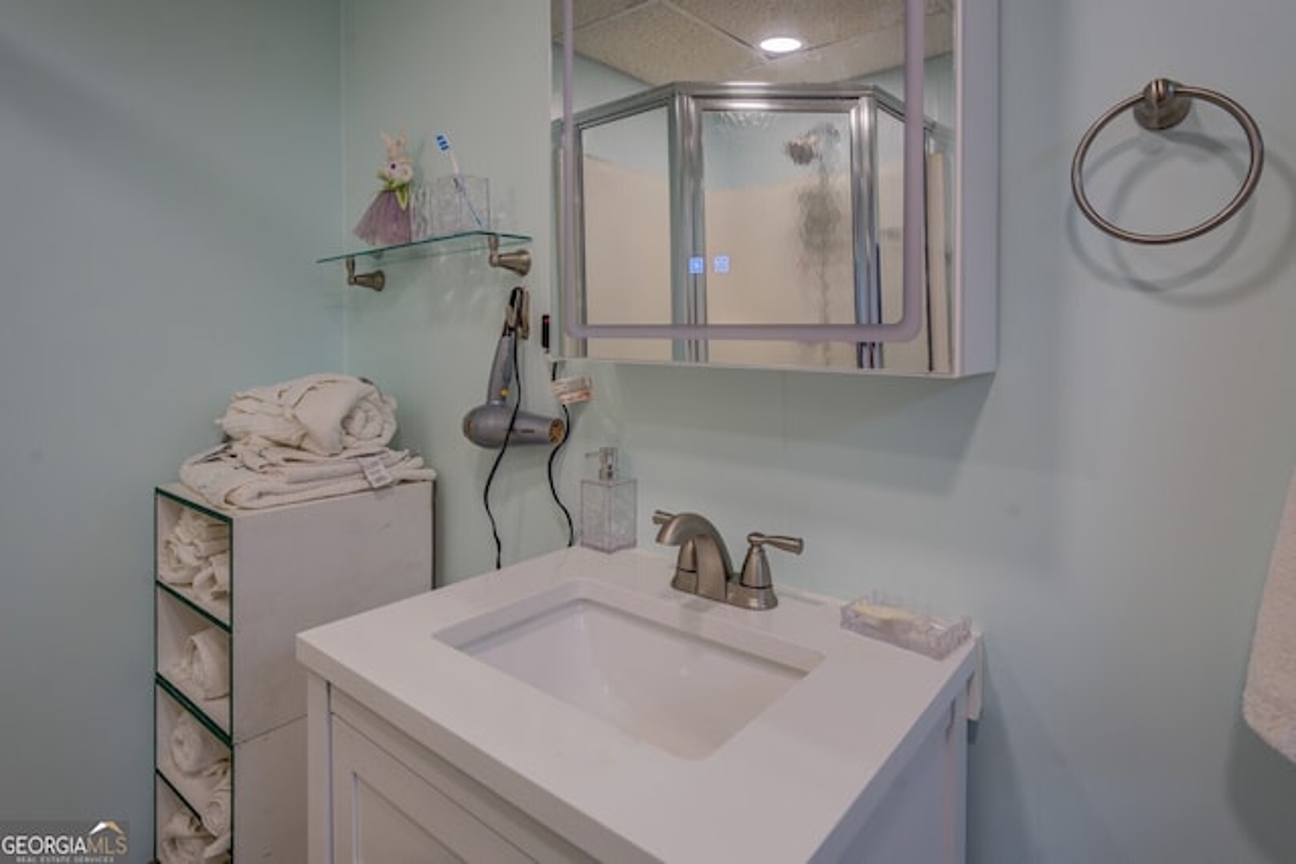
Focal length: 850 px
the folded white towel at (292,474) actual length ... 0.38 meters
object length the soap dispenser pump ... 0.14 meters
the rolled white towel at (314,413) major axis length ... 0.28 meters
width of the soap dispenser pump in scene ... 0.07 meters
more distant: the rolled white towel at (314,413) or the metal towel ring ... the rolled white towel
